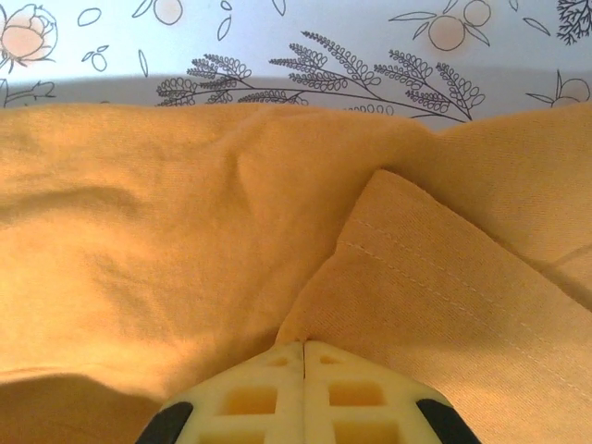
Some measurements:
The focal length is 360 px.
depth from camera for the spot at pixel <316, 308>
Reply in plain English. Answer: That's 4.0 in.
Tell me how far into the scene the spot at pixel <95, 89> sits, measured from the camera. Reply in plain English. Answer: 4.6 in from the camera.
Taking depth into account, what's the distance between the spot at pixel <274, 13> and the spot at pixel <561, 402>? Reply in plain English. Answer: Approximately 5.8 in.
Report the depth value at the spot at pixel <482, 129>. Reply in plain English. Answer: Somewhere near 4.0 in.
